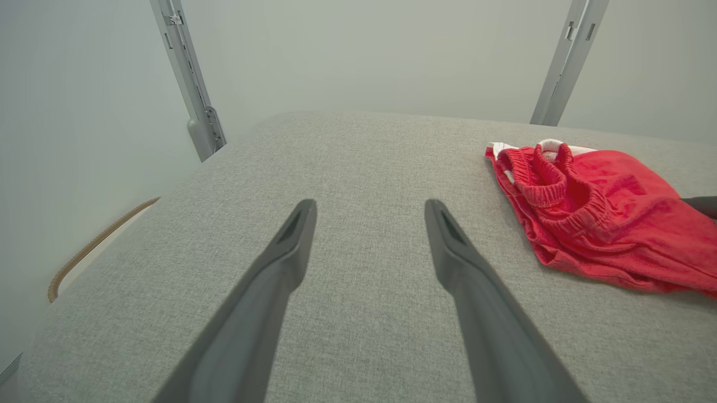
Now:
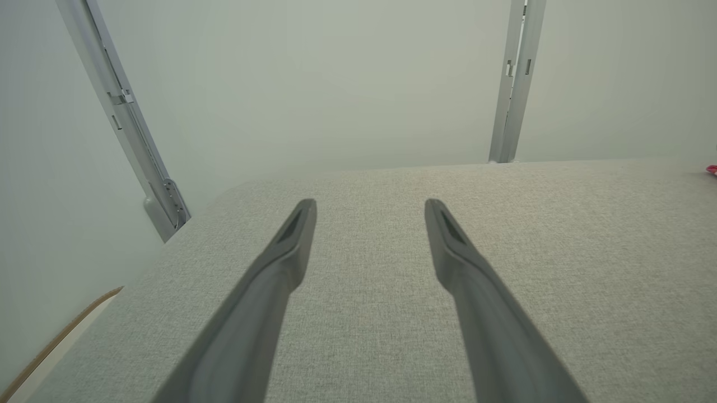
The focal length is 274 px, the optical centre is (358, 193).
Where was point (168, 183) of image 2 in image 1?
[209, 111]
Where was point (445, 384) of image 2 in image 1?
hidden
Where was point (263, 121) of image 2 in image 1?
[306, 58]
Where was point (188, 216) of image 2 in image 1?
[224, 143]
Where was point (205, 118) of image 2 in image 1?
[250, 48]
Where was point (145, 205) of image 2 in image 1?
[189, 126]
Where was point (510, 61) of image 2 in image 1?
[571, 23]
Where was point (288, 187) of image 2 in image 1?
[329, 118]
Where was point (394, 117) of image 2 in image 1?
[438, 68]
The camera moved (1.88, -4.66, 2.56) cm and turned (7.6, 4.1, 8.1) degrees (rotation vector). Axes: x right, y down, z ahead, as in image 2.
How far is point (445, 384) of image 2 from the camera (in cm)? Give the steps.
Same point in image 1: hidden, so can't triangulate
Depth: about 18.3 cm
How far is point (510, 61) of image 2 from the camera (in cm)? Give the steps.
Same point in image 1: (571, 23)
Lens distortion: too large to triangulate
Depth: about 65.1 cm
